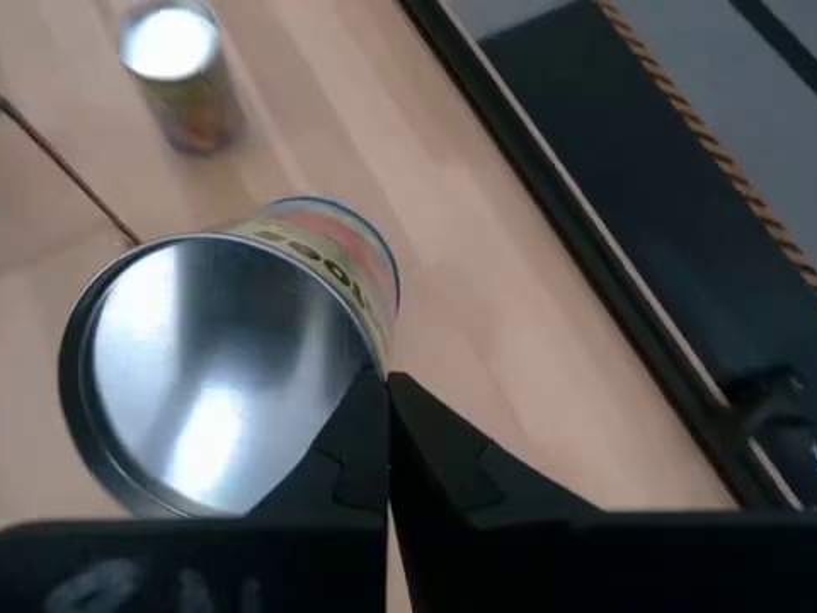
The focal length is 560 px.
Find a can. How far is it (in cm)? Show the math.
Position in the image: (169, 40)
Opposite edges: (141, 89), (227, 64)
Size in the image = √((227 - 141)² + (89 - 64)²) = 90 px
Actual size ≈ 6.1 cm
Depth = focal length × actual size / size in the image = 560 × 6.1 / 90 = 38.0 cm
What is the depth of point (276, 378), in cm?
12.5
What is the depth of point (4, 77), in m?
0.479
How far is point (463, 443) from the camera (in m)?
0.074
